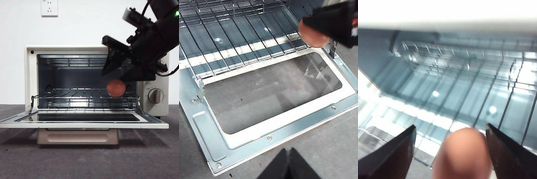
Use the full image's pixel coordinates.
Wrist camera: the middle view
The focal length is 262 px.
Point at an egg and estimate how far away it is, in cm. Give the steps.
Pixel: (312, 34)
Edge pixels: (298, 28), (325, 45)
Size in pixels = √((325 − 298)² + (45 − 28)²) = 32 px
Actual size ≈ 4.8 cm
Depth = focal length × actual size / size in pixels = 262 × 4.8 / 32 = 39.3 cm
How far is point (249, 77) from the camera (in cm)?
45.9
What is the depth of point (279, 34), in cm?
51.1
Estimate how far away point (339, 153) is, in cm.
42.5
